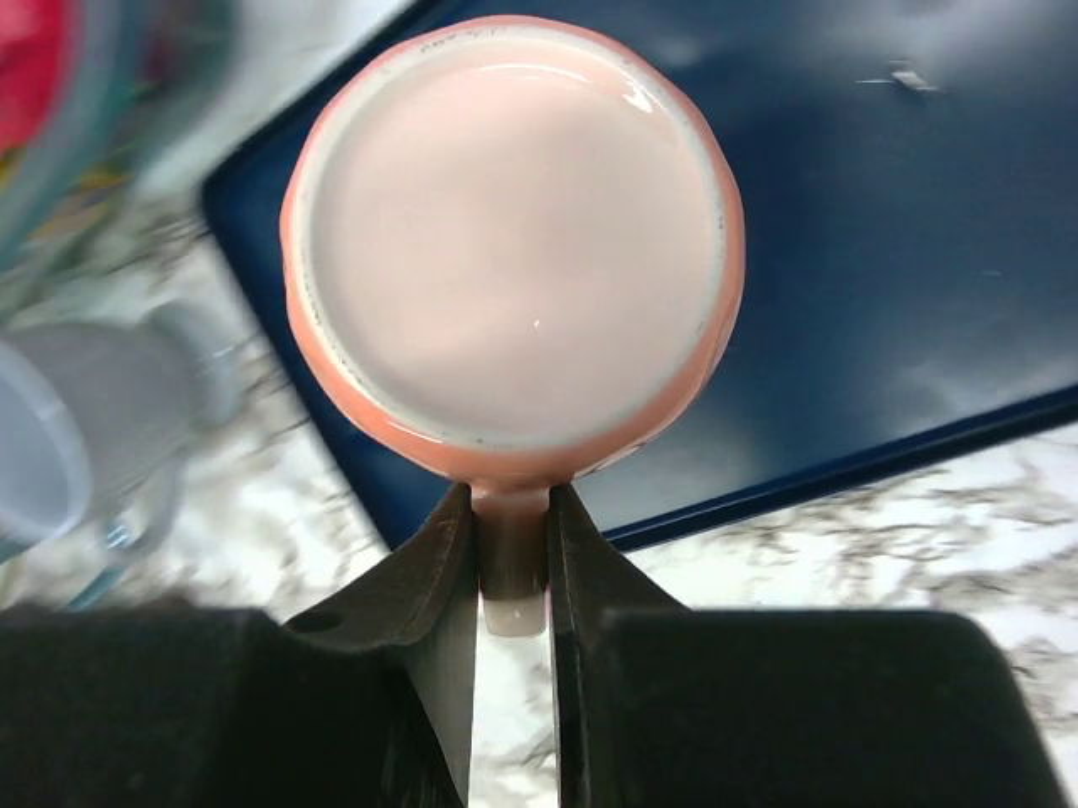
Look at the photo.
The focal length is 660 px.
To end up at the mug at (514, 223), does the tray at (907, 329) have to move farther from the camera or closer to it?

closer

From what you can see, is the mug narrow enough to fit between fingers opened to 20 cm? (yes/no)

yes

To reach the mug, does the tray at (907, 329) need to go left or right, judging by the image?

left

